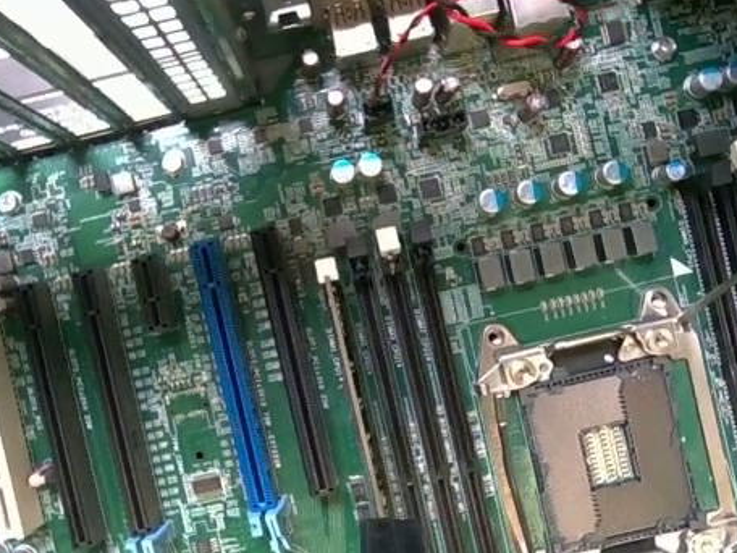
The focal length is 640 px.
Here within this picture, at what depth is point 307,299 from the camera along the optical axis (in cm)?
21.6

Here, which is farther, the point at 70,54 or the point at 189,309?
the point at 189,309

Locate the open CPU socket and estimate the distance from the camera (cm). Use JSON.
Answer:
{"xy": [611, 450], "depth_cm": 21.7}

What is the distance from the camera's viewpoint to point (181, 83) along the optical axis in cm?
18.8

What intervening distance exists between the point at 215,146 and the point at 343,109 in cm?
4.5

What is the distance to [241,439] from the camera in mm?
203

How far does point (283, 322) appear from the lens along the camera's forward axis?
20.7 cm

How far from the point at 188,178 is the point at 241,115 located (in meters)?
0.028

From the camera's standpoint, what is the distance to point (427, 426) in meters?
0.210

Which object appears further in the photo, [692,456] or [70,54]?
[692,456]

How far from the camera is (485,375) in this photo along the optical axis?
0.707 feet

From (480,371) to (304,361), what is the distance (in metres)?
0.059

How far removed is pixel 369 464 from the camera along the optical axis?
0.212m

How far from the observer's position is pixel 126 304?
0.215 meters

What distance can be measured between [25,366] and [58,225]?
5.0 cm

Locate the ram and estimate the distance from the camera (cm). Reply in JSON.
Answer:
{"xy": [348, 369], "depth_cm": 21.2}

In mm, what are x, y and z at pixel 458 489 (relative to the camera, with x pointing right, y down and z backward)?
(30, 72, -215)

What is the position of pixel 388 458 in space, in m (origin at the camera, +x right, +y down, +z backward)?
(0.007, 0.062, -0.213)
